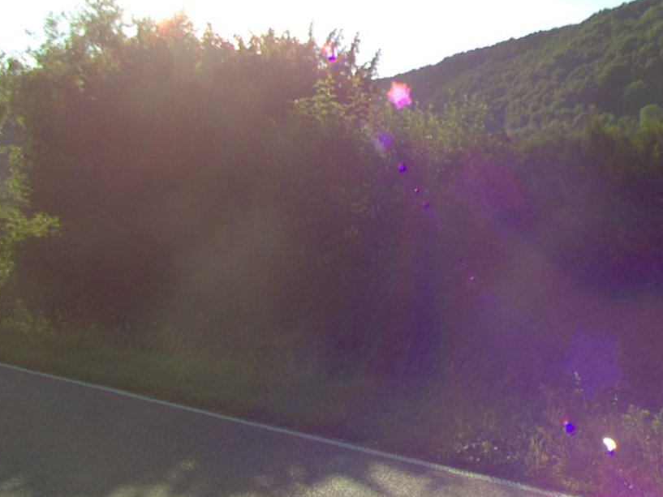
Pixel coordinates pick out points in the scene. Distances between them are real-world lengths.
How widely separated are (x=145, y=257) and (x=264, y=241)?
5.14 metres

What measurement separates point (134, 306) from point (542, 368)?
12486 mm

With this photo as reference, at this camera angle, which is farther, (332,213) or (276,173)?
(276,173)

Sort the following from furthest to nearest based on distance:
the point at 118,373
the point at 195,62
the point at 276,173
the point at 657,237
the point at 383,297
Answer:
the point at 195,62
the point at 276,173
the point at 383,297
the point at 118,373
the point at 657,237

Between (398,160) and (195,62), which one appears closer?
(398,160)

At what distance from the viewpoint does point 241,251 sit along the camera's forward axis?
50.5ft

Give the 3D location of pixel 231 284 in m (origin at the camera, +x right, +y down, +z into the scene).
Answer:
(-1.85, 0.67, 15.91)

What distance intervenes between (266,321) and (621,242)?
303 inches

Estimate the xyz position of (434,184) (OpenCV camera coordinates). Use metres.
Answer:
(1.68, -1.01, 12.98)

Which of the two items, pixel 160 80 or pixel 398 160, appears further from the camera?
pixel 160 80

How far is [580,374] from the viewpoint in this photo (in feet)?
33.5

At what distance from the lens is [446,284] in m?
12.2

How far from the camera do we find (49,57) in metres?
22.3

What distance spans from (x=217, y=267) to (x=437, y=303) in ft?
17.8

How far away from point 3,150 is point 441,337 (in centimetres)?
1900

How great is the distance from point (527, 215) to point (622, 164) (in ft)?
4.97

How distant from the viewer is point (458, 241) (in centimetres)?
1173

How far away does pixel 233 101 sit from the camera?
1661cm

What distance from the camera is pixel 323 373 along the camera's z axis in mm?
11608

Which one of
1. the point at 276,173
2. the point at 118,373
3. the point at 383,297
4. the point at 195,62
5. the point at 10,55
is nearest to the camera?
the point at 118,373

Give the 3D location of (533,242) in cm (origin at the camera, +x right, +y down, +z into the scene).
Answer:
(276, -8, 1081)

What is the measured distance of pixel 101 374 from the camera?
9.91 meters

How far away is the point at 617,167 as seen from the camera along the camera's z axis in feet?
31.5
